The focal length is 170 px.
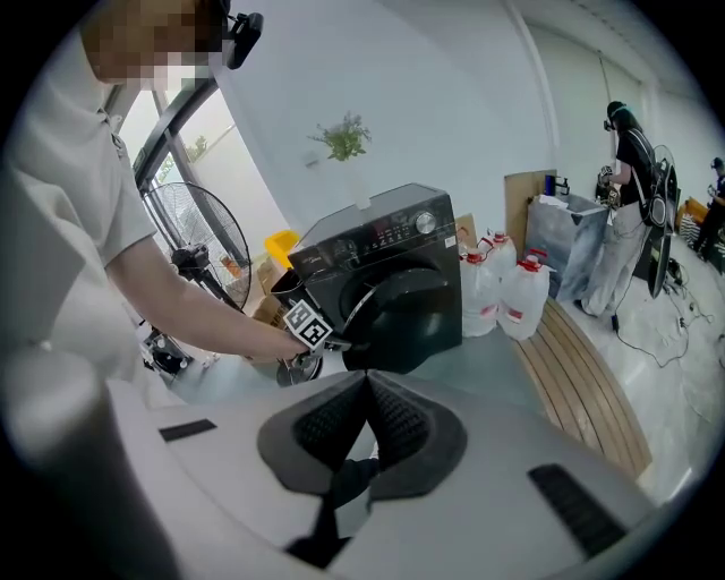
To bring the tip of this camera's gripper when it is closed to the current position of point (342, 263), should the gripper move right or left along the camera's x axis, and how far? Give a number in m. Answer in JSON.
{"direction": "left", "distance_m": 0.073}

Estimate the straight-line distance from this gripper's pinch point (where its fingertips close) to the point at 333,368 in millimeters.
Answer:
1187

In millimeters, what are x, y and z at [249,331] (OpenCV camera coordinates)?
(-244, 87, 316)

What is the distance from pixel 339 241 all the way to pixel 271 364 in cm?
142.7

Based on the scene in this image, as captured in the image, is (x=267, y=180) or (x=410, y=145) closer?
(x=410, y=145)

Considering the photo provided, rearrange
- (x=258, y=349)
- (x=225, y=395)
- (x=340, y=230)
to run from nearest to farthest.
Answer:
(x=258, y=349), (x=340, y=230), (x=225, y=395)

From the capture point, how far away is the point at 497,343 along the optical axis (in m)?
0.819

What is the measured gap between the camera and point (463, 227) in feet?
3.831

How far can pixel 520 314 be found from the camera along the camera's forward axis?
0.754m

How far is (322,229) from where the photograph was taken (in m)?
0.687

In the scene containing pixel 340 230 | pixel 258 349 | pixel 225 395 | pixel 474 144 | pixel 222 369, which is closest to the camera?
pixel 258 349

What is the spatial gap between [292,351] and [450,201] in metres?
0.602

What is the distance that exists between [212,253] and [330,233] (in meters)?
2.025

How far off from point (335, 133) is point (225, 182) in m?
1.523

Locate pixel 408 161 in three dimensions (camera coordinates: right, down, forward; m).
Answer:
(0.274, -0.835, 0.945)

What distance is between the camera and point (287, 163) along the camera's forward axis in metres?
0.951

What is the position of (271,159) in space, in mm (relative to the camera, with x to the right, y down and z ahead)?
(-650, -901, 922)

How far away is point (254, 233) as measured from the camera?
1.546 m

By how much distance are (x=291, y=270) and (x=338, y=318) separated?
96.7 centimetres

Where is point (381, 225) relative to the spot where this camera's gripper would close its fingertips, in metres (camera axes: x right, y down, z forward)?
(0.053, -0.247, 0.391)

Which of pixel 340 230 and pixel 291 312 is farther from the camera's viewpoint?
pixel 340 230

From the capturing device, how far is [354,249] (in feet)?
1.792

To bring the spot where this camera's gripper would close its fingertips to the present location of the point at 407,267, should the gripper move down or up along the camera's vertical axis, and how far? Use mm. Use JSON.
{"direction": "up", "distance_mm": 130}

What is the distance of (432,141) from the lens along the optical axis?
0.856 metres

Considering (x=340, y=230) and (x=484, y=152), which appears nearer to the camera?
(x=340, y=230)

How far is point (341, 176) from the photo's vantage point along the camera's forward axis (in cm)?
101.9

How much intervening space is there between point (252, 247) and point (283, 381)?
1.398 meters
